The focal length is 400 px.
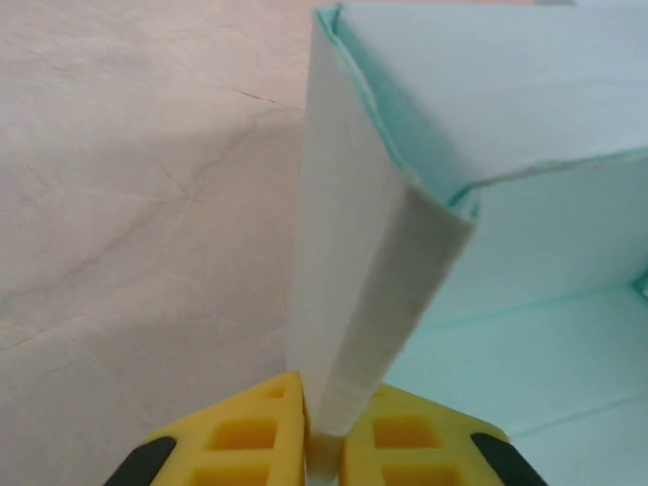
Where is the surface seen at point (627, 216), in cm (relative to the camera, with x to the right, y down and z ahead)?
(10.4, -0.9, 13.3)

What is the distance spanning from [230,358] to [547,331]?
0.396 ft

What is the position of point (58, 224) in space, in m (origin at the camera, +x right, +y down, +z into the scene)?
(-0.099, -0.008, 0.151)

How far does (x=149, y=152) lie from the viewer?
0.569 feet

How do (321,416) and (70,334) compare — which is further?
(70,334)

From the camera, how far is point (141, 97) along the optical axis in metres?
0.189

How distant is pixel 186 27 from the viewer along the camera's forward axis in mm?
219

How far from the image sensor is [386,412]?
0.233 ft

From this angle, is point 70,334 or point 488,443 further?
point 70,334

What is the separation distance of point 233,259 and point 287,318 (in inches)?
1.23

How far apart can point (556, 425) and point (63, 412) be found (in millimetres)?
161

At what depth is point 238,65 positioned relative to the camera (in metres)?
0.209

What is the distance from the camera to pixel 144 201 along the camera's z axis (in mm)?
161

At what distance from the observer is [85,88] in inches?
7.34

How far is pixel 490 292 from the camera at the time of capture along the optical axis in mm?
144

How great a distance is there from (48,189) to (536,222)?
180 millimetres

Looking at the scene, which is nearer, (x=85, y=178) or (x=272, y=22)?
(x=85, y=178)
